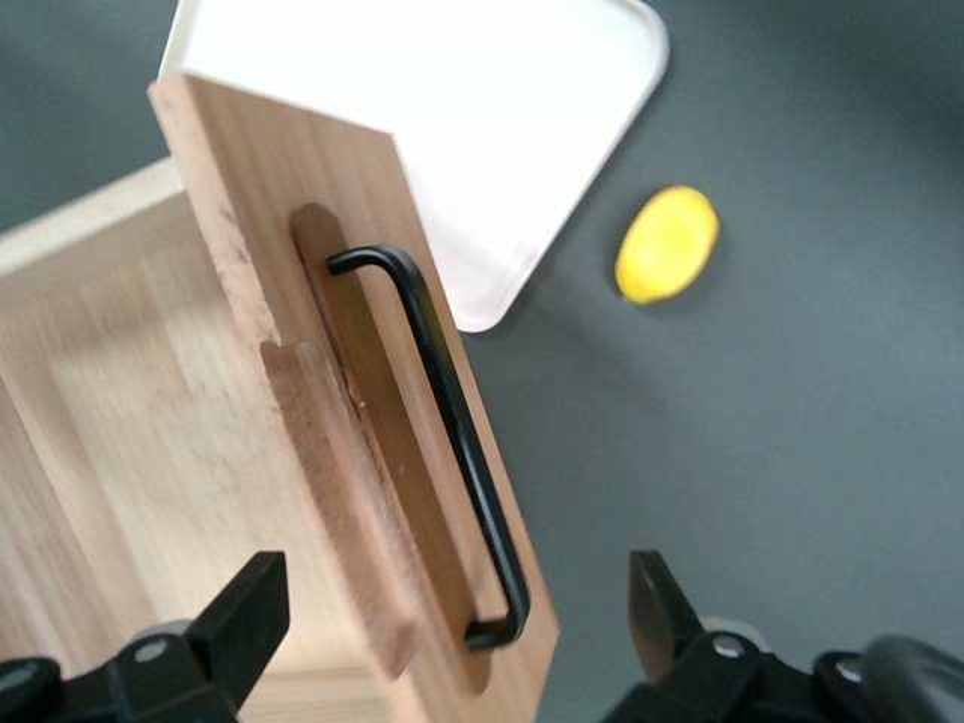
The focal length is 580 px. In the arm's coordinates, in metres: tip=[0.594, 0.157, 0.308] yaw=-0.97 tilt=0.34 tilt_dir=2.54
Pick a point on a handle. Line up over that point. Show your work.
Handle: pixel (464, 437)
Going straight down, the gripper lands at: (609, 329)
Offset right in the picture ≈ -0.016 m
Offset up in the picture ≈ 0.014 m (measured in the arm's xy plane; from this camera angle, the point appears below the landing spot)
Picture right, in the arm's axes = (cos(yaw), sin(yaw)) = (cos(-0.97), sin(-0.97)) = (0.565, -0.825)
Picture up, in the arm's axes = (-sin(yaw), cos(yaw)) = (0.825, 0.565)
Move = offset right × picture right + offset up × picture up = -0.016 × (0.565, -0.825) + 0.014 × (0.825, 0.565) = (0.003, 0.021) m
New position = tip + move = (0.594, 0.157) + (0.003, 0.021) = (0.597, 0.178) m
Length of the move = √(0.003² + 0.021²) = 0.021 m
Lined up before moving (within 0.02 m)? 0.021 ≥ 0.02, so no
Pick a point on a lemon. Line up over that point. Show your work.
Lemon: pixel (666, 243)
Going straight down, the gripper lands at: (609, 329)
Offset right in the picture ≈ 0.041 m
Offset up in the picture ≈ 0.069 m
Picture right, in the arm's axes = (cos(yaw), sin(yaw)) = (cos(-0.97), sin(-0.97)) = (0.565, -0.825)
Picture up, in the arm's axes = (-sin(yaw), cos(yaw)) = (0.825, 0.565)
Move = offset right × picture right + offset up × picture up = 0.041 × (0.565, -0.825) + 0.069 × (0.825, 0.565) = (0.080, 0.005) m
New position = tip + move = (0.594, 0.157) + (0.080, 0.005) = (0.674, 0.162) m
Length of the move = √(0.080² + 0.005²) = 0.080 m
Lined up before moving (within 0.02 m)? 0.080 ≥ 0.02, so no
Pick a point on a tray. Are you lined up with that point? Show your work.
Tray: pixel (452, 106)
Going straight down, the gripper lands at: (609, 329)
Offset right in the picture ≈ -0.124 m
Offset up in the picture ≈ 0.171 m
Picture right, in the arm's axes = (cos(yaw), sin(yaw)) = (cos(-0.97), sin(-0.97)) = (0.565, -0.825)
Picture up, in the arm's axes = (-sin(yaw), cos(yaw)) = (0.825, 0.565)
Move = offset right × picture right + offset up × picture up = -0.124 × (0.565, -0.825) + 0.171 × (0.825, 0.565) = (0.071, 0.199) m
New position = tip + move = (0.594, 0.157) + (0.071, 0.199) = (0.665, 0.356) m
Length of the move = √(0.071² + 0.199²) = 0.211 m
Lined up (within 0.02 m)? 0.211 ≥ 0.02, so no
